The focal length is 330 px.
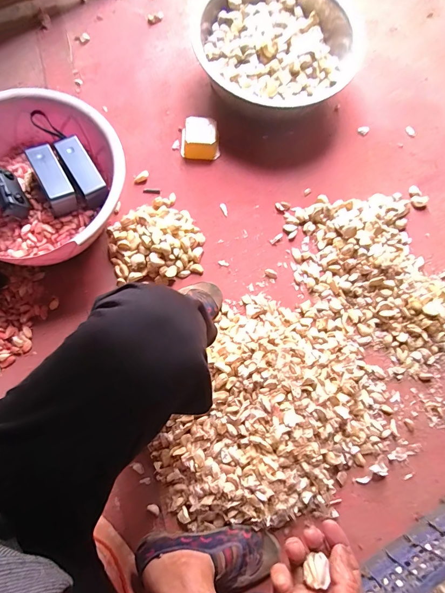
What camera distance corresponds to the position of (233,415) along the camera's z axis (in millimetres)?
592

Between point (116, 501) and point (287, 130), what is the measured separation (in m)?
0.91

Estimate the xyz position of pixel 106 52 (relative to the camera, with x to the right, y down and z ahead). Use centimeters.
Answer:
(-30.9, -63.5, 91.9)

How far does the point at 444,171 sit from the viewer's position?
87.0 centimetres

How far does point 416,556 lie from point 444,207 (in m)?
0.73

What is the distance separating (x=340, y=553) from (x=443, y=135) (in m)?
0.99

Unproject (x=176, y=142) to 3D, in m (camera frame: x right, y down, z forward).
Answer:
(-0.115, -0.367, 0.833)

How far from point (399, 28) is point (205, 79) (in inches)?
22.96

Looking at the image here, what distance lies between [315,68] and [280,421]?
0.81 m

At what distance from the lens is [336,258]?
747 millimetres

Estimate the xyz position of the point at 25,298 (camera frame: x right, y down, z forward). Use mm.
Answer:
(-410, 6, 665)

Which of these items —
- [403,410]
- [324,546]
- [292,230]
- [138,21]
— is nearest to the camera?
[324,546]

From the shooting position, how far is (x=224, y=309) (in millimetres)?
694

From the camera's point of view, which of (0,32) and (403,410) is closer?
(403,410)

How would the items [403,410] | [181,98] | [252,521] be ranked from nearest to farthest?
1. [252,521]
2. [403,410]
3. [181,98]

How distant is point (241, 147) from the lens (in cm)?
84.5

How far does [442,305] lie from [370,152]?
0.42 m

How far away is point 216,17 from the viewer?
0.89m

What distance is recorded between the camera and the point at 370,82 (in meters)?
0.95

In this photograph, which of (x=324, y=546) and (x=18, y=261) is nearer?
(x=324, y=546)

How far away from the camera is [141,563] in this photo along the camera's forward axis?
1.520ft

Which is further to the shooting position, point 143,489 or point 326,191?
point 326,191

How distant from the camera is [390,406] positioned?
65.8 centimetres
